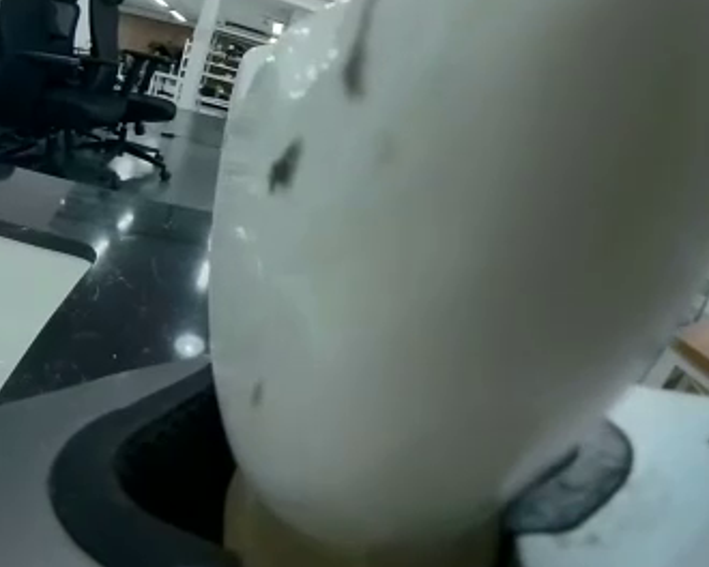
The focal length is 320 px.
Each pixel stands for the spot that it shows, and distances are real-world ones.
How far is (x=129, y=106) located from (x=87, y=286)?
1.784 metres

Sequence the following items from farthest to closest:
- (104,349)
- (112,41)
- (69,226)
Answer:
(112,41)
(69,226)
(104,349)

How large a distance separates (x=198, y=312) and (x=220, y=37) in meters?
6.150

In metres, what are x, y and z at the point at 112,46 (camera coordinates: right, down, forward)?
(-1.453, -1.292, 1.270)

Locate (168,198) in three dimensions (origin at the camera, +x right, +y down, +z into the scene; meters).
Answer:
(-1.050, -0.432, 1.620)

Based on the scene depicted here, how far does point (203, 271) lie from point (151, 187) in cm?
180.5

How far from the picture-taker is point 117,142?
1.588 meters

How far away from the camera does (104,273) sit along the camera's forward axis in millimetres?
198

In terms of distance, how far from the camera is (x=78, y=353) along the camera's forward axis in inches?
5.67

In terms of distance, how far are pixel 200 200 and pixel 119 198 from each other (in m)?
1.675

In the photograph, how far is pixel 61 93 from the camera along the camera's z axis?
0.933 m

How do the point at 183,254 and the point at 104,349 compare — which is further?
the point at 183,254

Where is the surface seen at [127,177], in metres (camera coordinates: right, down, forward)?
(-1.338, -0.553, 1.584)

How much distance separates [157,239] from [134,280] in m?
0.067

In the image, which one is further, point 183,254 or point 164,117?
point 164,117

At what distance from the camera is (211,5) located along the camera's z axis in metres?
3.648

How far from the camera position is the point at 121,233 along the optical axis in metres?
0.245

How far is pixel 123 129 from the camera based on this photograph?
1.573 m

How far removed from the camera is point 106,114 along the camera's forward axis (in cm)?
108.1

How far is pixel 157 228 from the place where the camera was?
0.272 meters

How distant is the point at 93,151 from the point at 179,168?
62.1 cm

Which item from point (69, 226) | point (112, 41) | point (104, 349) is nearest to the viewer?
point (104, 349)
